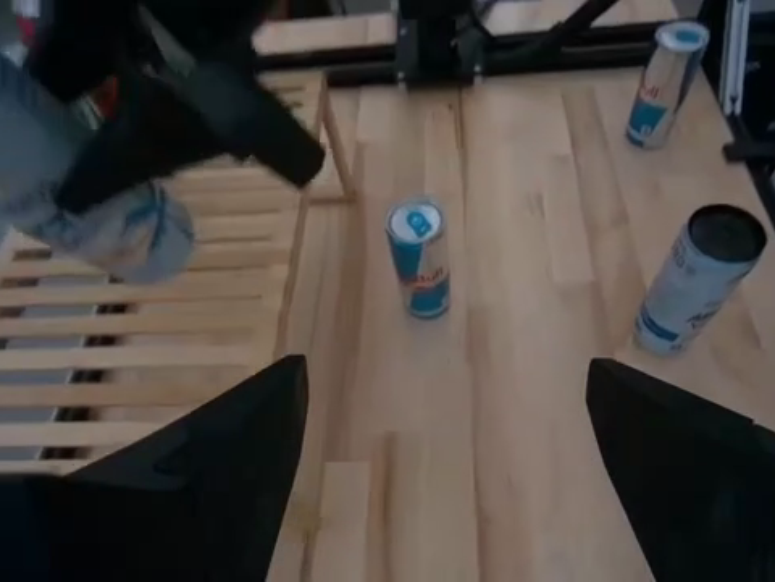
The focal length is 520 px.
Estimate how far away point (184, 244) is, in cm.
29.8
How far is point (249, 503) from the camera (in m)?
0.074
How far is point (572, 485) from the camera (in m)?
0.448
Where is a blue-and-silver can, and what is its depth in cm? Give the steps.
Pixel: (415, 225)
Edge pixels: (394, 264), (448, 253)
Span in the image = √((448 - 394)² + (264 - 253)²) = 55 px
Physical span ≈ 4.9 cm
Depth = focal length · physical span / span in the image = 520 · 4.9 / 55 = 46.3 cm
